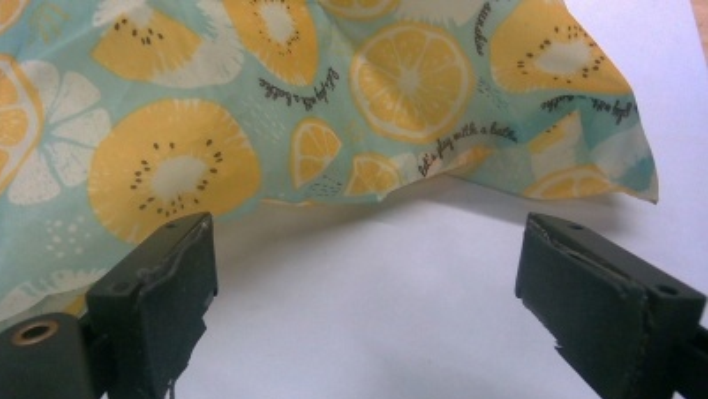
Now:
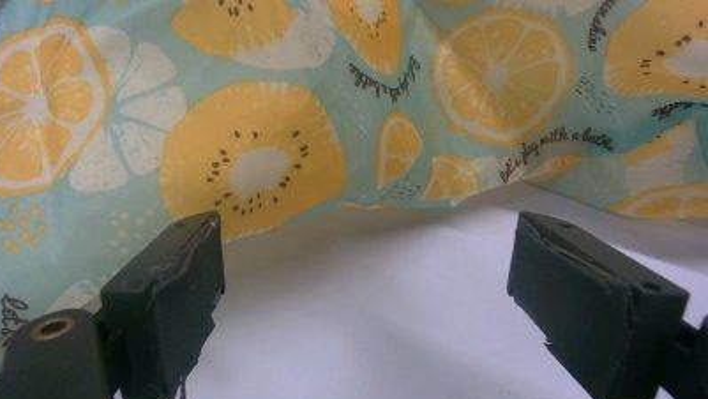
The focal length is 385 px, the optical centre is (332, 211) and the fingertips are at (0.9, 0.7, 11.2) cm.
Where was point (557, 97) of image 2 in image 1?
[463, 97]
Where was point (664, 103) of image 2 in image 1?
[550, 97]
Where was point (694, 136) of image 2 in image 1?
[580, 124]
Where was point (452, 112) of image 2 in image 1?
[371, 115]
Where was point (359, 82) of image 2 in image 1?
[269, 94]
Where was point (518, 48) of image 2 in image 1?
[424, 55]
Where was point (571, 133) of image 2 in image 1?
[479, 127]
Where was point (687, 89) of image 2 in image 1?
[560, 84]
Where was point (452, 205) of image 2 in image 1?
[379, 200]
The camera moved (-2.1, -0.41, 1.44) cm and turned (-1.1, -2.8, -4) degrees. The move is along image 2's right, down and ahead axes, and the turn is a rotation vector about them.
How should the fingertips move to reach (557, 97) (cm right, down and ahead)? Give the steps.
Same point in image 1: (463, 97)
Lens distortion: small
Corrected for the turn = (463, 97) rotated by (1.1, 2.8, 4) degrees = (493, 97)
Parallax in x = 493 - 557 = -64 px
Pixels from centre = 493 - 332 = 161 px
Depth = (focal length * move right - pixels from centre * move ahead) / parallax = (385 * (-2.1) - 161 * 1.44) / (-64) = (-808.5 - 231.84) / (-64) = -1040.34 / (-64) = 16.3 cm
Right of the camera = (x - centre x) * depth / focal length = (557 - 332) * 16.3 / 385 = 9.5 cm
Down from the camera = (y - centre y) * depth / focal length = (97 - 211) * 16.3 / 385 = -4.8 cm
From the fingertips = (right, down, depth) - fingertips = (9.5, -4.8, 16.3) - (0.9, 0.7, 11.2) = (8.6, -5.5, 5.1) cm
Between the fingers? no
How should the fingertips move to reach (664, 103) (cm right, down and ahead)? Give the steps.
Same point in image 1: (550, 97)
Lens distortion: small
Corrected for the turn = (550, 97) rotated by (1.1, 2.8, 4) degrees = (585, 102)
Parallax in x = 585 - 664 = -79 px
Pixels from centre = 585 - 332 = 253 px
Depth = (focal length * move right - pixels from centre * move ahead) / parallax = (385 * (-2.1) - 253 * 1.44) / (-79) = (-808.5 - 364.32) / (-79) = -1172.82 / (-79) = 14.8 cm
Right of the camera = (x - centre x) * depth / focal length = (664 - 332) * 14.8 / 385 = 12.8 cm
Down from the camera = (y - centre y) * depth / focal length = (103 - 211) * 14.8 / 385 = -4.2 cm
From the fingertips = (right, down, depth) - fingertips = (12.8, -4.2, 14.8) - (0.9, 0.7, 11.2) = (11.9, -4.9, 3.6) cm
Between the fingers? no
